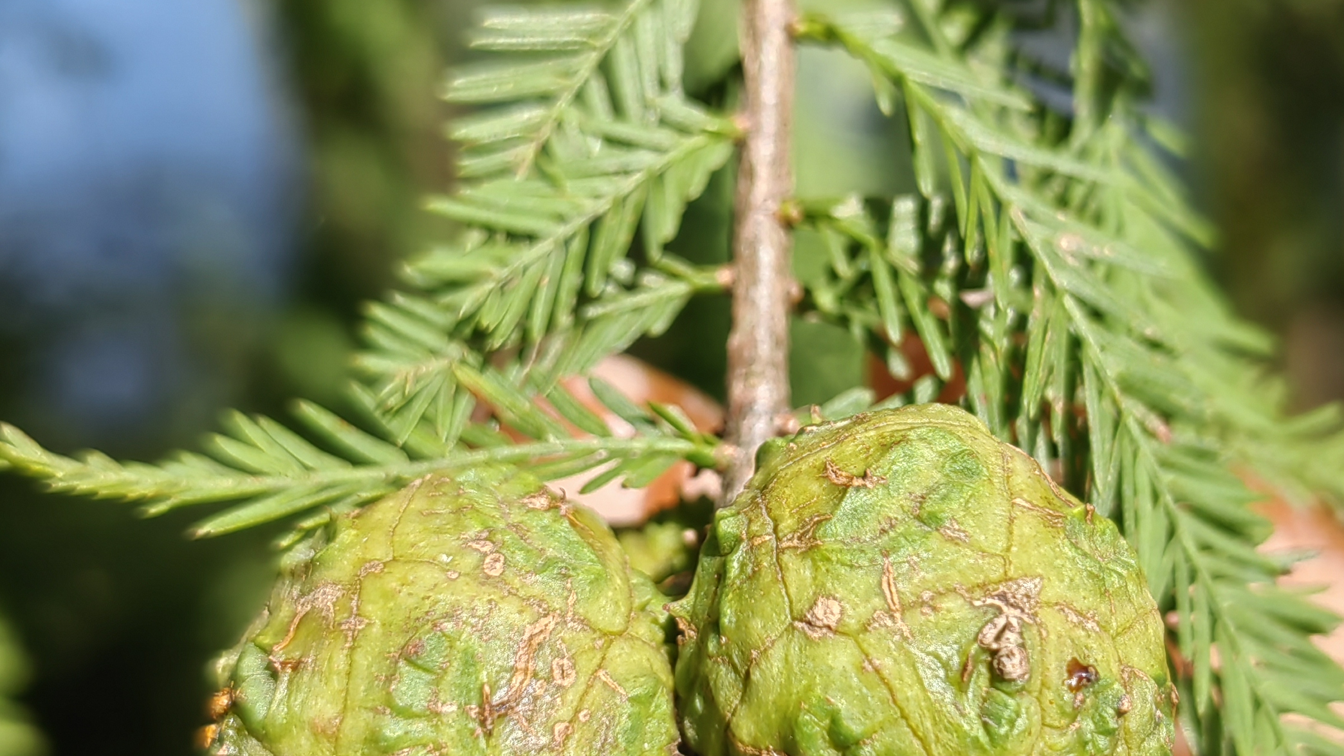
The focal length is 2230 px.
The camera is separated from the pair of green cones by 12.3 cm.
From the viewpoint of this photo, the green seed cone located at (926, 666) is 12.1 cm away.
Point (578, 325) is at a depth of 14.6 cm.
